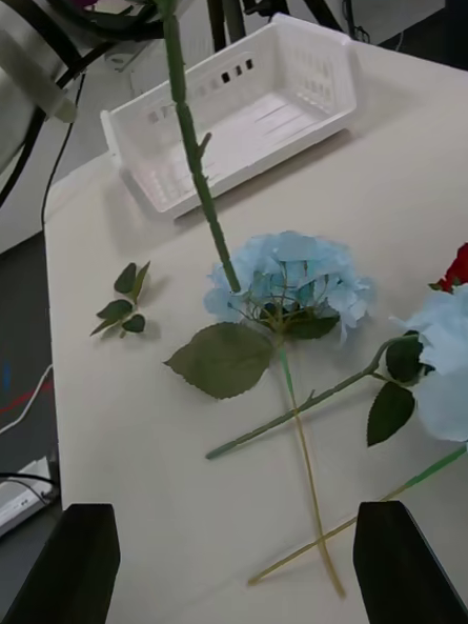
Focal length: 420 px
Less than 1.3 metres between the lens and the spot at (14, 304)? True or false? false
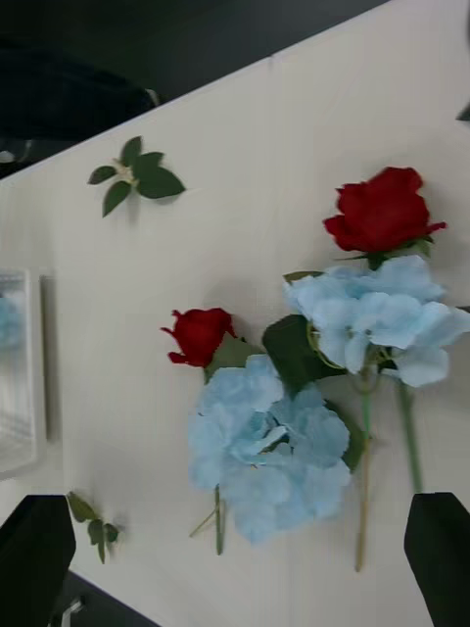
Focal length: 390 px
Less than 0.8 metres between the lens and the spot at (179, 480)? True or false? true
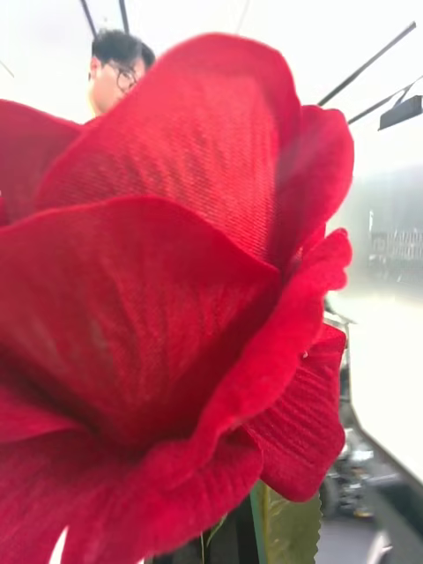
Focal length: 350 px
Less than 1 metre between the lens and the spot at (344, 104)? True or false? false
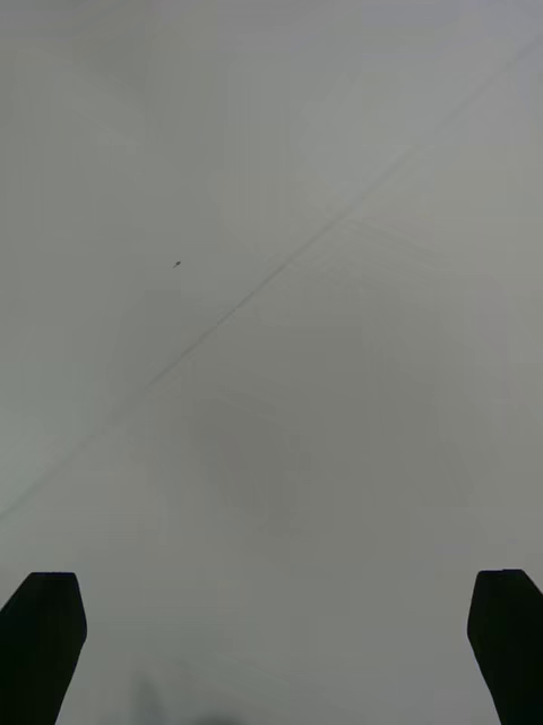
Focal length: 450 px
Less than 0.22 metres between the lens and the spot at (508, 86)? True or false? false
